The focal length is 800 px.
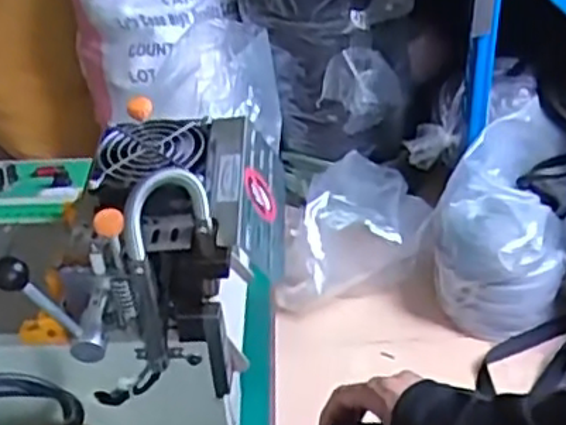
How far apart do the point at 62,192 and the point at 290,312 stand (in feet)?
3.574

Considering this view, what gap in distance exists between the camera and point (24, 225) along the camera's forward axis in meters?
0.698

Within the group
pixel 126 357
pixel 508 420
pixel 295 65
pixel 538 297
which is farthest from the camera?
pixel 295 65

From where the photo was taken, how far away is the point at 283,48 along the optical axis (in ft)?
5.871

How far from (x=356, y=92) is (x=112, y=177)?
1325 mm

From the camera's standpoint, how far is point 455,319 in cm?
174.8

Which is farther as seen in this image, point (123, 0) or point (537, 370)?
point (123, 0)

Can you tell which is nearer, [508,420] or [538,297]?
[508,420]

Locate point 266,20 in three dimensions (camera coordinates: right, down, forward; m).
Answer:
(-0.039, -0.446, 1.871)

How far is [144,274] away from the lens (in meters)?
0.526

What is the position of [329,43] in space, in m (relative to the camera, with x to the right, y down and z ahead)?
(0.102, -0.370, 1.748)

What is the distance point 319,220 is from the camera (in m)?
1.737

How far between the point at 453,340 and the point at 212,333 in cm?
124.1

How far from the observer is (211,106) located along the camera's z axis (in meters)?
1.755

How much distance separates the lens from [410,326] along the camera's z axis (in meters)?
1.772

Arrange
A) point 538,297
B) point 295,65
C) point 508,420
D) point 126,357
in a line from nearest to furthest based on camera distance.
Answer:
point 508,420 → point 126,357 → point 538,297 → point 295,65

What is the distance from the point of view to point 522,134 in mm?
1750

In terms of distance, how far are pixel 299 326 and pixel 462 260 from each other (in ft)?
1.254

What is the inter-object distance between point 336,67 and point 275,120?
0.583 feet

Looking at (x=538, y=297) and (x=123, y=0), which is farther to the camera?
(x=123, y=0)

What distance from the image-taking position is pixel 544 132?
174.5cm

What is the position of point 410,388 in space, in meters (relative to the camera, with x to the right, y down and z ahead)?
(0.093, 0.130, 0.585)

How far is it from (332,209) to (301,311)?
237 mm
